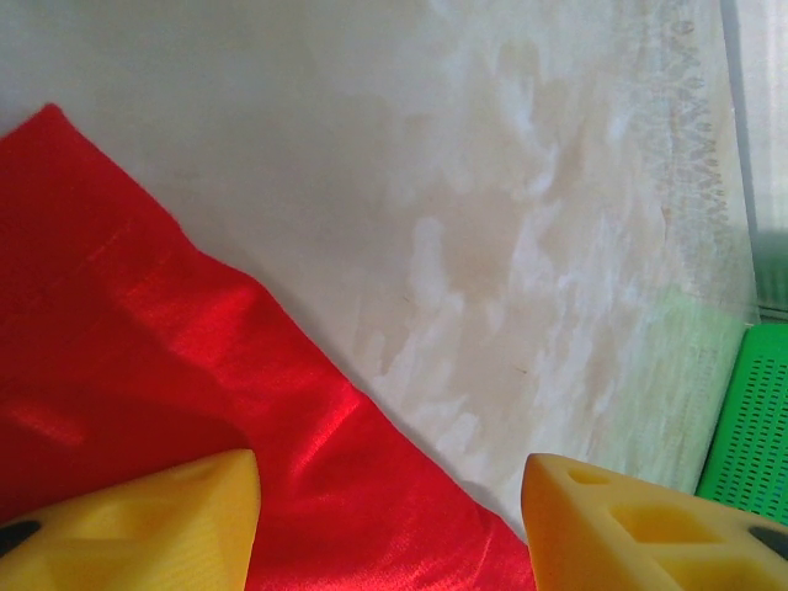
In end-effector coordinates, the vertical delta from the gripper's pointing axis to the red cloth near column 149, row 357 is 3.0 cm up.
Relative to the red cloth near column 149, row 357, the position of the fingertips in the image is lower.
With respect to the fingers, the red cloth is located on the left.
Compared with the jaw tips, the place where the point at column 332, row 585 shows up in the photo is lower.
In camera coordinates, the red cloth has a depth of 7.7 cm.
